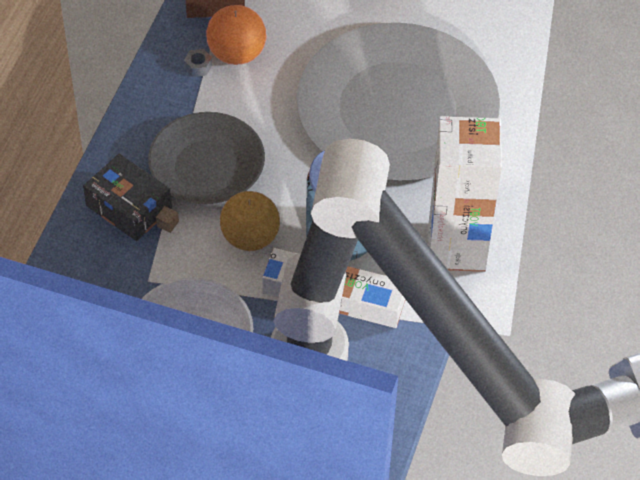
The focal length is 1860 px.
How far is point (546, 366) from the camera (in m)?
3.048
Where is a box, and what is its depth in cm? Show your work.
Pixel: (127, 196)
Edges: (96, 174), (155, 216)
Size in the image = sqrt((155 - 96)^2 + (216 - 174)^2) = 72 px
Physical size: about 9.1 cm
Distance from the camera = focal length * physical size / size in the image = 1860 * 9.1 / 72 = 235.1 cm
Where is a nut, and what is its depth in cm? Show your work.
Pixel: (199, 68)
Edges: (184, 63), (211, 63)
Size in the image = 211 - 184 = 27 px
Physical size: about 3.5 cm
Distance from the camera = focal length * physical size / size in the image = 1860 * 3.5 / 27 = 241.1 cm
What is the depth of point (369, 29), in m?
2.479
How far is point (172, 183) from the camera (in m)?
2.337
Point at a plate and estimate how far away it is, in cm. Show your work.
Pixel: (207, 157)
Edges: (148, 158), (264, 158)
Size in the image = 264 - 148 = 116 px
Physical size: about 14.6 cm
Distance from the camera = focal length * physical size / size in the image = 1860 * 14.6 / 116 = 234.1 cm
